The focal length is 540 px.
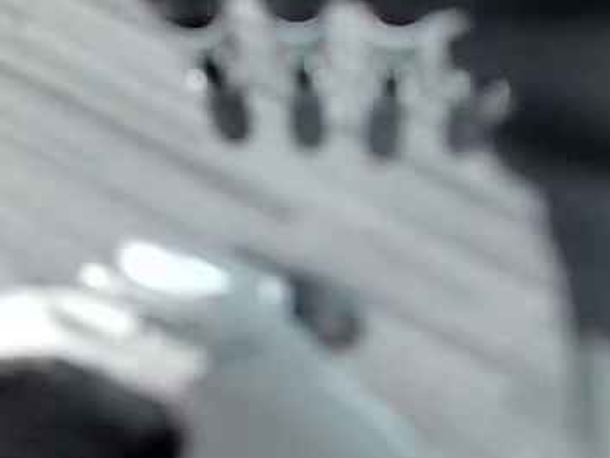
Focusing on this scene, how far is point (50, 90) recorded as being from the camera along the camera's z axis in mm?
650

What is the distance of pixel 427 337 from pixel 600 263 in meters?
0.477

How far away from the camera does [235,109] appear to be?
0.162m

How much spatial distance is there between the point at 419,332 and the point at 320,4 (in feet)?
1.697

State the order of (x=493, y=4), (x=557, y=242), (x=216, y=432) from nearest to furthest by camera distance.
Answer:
(x=493, y=4), (x=557, y=242), (x=216, y=432)

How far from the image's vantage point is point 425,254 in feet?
1.940

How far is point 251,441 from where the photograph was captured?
17.2 centimetres

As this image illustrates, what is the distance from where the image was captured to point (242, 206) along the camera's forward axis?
0.620 metres

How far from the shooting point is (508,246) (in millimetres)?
580

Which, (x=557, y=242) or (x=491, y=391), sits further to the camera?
(x=491, y=391)

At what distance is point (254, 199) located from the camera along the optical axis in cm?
61.9

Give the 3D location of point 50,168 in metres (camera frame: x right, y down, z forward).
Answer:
(-0.271, -0.060, 0.646)

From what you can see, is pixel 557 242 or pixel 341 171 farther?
pixel 341 171

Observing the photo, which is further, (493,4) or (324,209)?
(324,209)

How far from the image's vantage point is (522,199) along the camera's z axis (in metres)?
0.581

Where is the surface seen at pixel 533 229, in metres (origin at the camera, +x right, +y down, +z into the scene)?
(0.250, -0.001, 0.578)

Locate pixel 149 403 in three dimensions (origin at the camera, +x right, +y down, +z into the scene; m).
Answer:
(-0.055, 0.063, 0.194)

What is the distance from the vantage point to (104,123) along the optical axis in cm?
64.2

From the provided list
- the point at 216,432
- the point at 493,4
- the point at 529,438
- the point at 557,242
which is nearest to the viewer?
the point at 493,4

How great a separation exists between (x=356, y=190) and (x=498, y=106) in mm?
476

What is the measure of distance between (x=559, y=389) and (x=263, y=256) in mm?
366

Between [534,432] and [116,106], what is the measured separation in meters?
0.585

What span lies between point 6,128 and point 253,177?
0.880 feet
